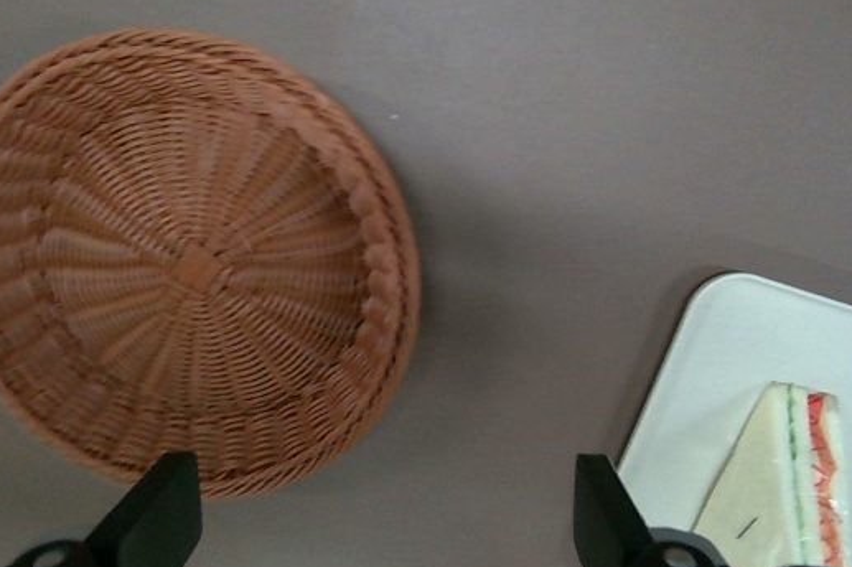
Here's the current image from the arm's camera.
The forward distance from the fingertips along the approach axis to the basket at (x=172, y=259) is 0.263m.
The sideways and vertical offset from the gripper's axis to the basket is 0.163m left and 0.008m up.
